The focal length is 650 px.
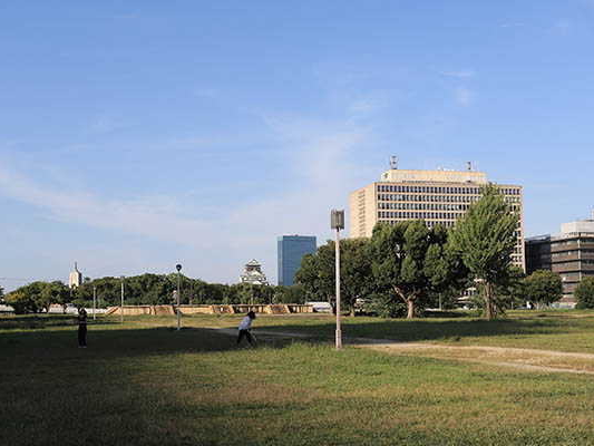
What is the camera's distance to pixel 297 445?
8773 millimetres

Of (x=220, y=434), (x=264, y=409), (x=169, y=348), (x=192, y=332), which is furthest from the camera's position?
(x=192, y=332)

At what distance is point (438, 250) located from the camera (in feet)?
228

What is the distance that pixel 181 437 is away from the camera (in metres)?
9.30

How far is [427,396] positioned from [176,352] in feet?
44.3

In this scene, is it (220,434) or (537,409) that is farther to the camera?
(537,409)

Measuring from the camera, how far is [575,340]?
30.7 m

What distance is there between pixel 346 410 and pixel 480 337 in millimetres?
23906

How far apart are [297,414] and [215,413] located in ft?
4.66

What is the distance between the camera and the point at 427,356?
76.3 ft

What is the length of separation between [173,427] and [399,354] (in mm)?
15242

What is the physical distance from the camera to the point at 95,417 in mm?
10724

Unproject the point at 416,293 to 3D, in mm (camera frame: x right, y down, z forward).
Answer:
(13446, 7982, 72823)

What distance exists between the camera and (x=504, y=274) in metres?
62.9

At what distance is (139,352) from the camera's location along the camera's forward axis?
975 inches

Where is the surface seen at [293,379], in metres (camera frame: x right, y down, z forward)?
(-0.08, 3.88, 16.02)

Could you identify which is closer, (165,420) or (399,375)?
(165,420)

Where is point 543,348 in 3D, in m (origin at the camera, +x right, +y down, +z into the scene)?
(10.04, 5.11, 26.34)

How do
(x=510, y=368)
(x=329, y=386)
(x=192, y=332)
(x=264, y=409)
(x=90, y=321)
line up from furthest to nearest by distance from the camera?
(x=90, y=321) > (x=192, y=332) > (x=510, y=368) > (x=329, y=386) > (x=264, y=409)

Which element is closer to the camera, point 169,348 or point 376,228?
point 169,348

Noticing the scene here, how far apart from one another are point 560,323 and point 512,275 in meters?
15.0

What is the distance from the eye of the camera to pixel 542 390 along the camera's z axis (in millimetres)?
13957

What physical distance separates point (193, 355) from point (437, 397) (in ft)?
40.5
